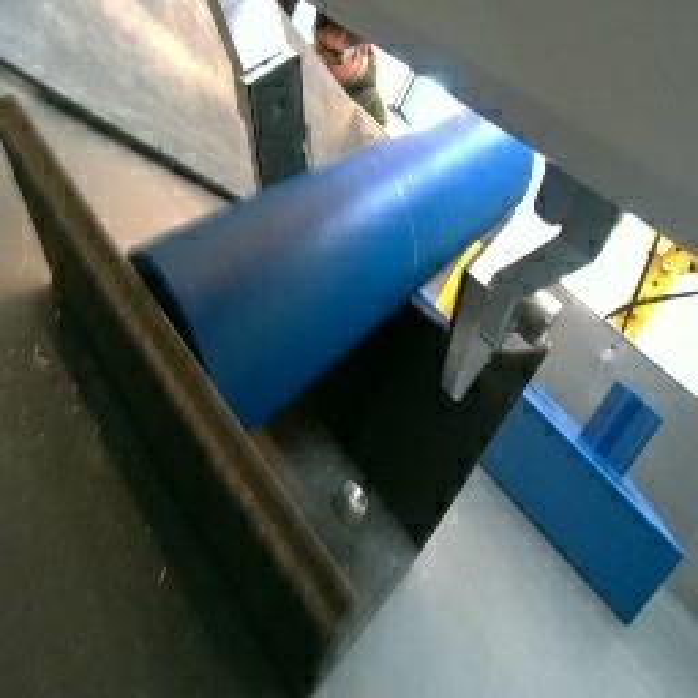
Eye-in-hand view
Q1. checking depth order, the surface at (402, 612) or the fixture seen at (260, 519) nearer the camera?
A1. The fixture seen at (260, 519).

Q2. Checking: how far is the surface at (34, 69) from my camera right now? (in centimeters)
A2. 23 centimeters.

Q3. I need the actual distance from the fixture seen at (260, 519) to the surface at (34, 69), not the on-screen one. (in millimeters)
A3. 268 millimeters.

